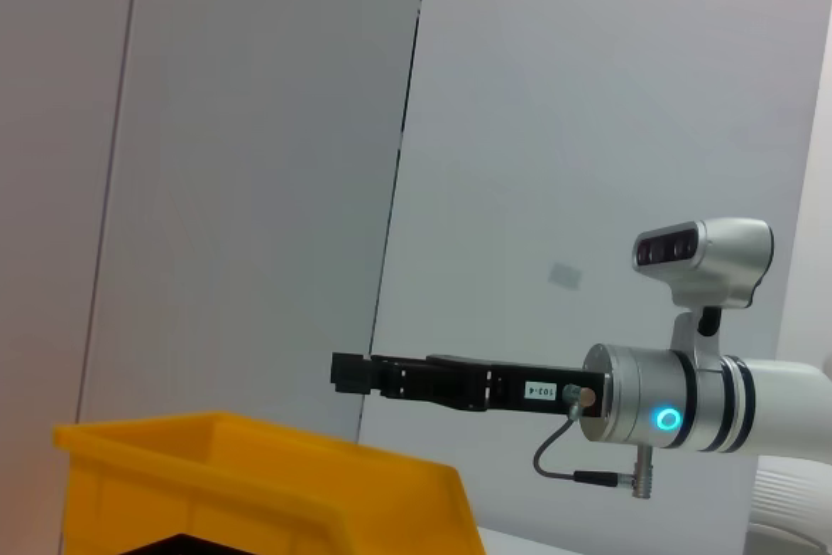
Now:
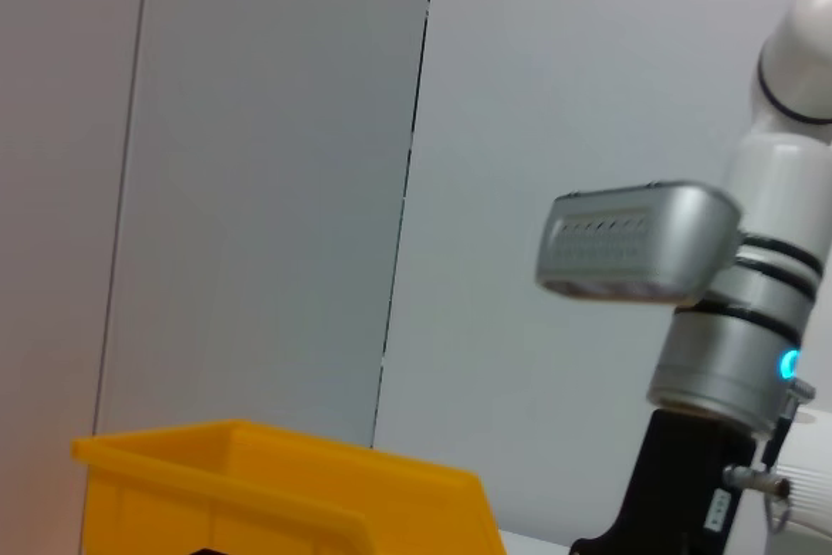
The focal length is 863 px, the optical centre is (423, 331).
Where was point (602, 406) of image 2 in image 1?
hidden
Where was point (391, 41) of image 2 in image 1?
[382, 41]
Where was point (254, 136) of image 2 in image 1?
[243, 132]
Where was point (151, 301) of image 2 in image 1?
[136, 292]
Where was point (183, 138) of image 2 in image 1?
[172, 131]
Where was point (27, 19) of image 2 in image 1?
[18, 9]
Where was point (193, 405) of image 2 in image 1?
[178, 397]
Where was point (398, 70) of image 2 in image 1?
[389, 69]
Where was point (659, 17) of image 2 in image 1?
[648, 23]
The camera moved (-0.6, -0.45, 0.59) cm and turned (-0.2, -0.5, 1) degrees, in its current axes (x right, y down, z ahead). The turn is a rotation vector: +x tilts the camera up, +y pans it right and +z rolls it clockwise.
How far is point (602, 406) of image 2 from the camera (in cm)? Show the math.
Match in image 1: hidden, so can't triangulate
Depth by eye ≈ 85.3 cm
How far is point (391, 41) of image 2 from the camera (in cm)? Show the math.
Match in image 1: (382, 41)
Lens distortion: small
Without the rotation = (382, 41) rotated by (0.2, 0.5, -1) degrees = (384, 38)
Shift in x = 384 − 391 = -7 px, too small to triangulate
Depth by eye ≈ 85.4 cm
